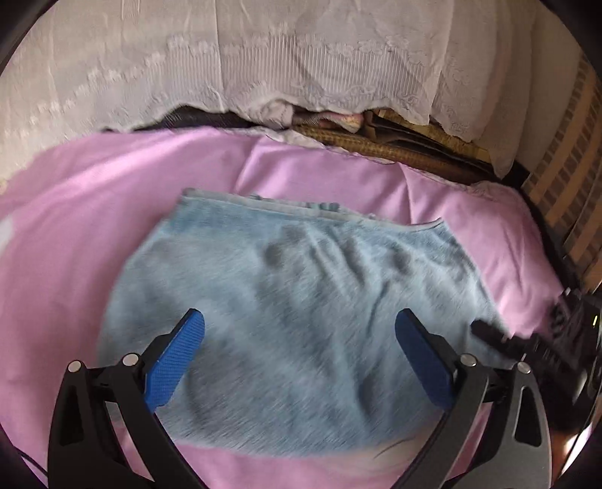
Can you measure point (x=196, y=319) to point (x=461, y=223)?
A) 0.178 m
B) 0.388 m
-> B)
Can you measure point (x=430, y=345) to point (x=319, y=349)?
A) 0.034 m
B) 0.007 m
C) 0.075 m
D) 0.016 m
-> C)
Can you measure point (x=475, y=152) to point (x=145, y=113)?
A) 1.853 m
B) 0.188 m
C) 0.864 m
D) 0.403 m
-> C)
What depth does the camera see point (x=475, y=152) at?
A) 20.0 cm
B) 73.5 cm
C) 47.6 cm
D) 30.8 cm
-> C)
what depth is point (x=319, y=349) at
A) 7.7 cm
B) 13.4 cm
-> B)
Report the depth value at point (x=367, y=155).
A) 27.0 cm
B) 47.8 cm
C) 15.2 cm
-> B)
